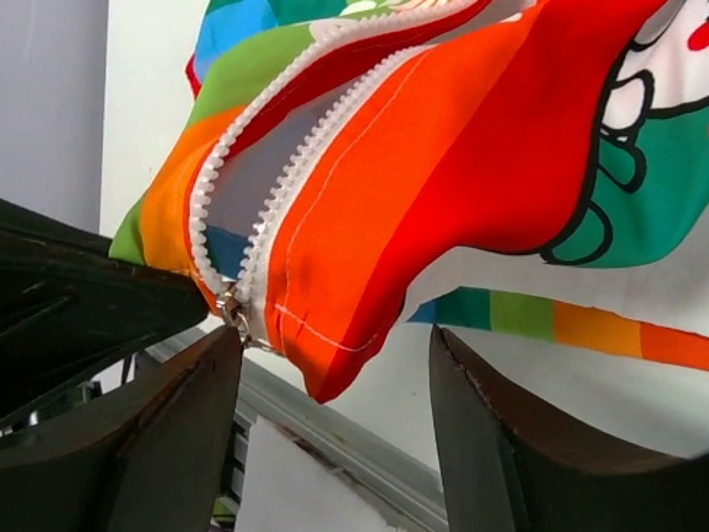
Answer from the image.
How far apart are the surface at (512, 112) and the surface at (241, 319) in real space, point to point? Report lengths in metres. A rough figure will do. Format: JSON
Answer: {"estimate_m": 0.09}
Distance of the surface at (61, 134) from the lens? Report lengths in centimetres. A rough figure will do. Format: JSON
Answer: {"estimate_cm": 70}
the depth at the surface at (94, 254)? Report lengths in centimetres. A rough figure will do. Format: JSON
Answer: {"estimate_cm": 16}
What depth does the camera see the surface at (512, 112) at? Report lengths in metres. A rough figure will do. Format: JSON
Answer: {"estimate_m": 0.15}
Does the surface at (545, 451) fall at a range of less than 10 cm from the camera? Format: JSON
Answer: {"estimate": true}
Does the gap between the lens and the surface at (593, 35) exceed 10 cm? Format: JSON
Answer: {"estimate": true}
